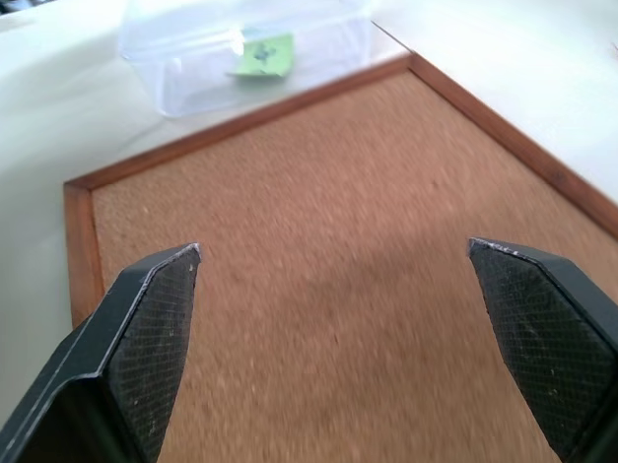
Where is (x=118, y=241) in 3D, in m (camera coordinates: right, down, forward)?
(-0.121, 0.007, 0.244)

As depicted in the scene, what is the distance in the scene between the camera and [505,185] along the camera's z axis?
9.29 inches

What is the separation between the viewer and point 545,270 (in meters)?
0.074

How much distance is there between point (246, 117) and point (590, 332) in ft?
0.913

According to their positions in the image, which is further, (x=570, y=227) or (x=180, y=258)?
(x=570, y=227)

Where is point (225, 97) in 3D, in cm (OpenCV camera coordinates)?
(-7.3, -11.8, 33.8)

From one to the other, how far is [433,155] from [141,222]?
0.650 feet

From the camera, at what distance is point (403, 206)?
0.772 feet

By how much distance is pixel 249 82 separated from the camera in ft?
1.137

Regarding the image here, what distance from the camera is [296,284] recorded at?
0.211 m

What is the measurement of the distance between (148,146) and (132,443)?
0.286 meters

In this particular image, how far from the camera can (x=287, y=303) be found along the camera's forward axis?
0.672ft

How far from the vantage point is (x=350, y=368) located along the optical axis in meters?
0.181

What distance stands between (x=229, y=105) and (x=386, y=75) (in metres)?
0.135

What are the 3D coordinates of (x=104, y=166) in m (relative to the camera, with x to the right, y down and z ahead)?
(-0.153, -0.048, 0.287)

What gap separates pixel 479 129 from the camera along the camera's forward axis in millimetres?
268

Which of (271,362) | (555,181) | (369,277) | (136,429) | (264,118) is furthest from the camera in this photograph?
(264,118)

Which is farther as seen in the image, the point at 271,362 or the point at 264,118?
the point at 264,118

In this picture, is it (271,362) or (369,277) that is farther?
(369,277)

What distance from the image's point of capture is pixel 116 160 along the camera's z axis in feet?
0.999

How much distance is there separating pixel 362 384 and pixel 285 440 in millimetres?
41

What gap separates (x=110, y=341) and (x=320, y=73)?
0.333 m

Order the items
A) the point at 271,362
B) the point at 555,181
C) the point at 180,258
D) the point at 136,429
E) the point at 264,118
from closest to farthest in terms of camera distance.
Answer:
the point at 136,429, the point at 180,258, the point at 271,362, the point at 555,181, the point at 264,118
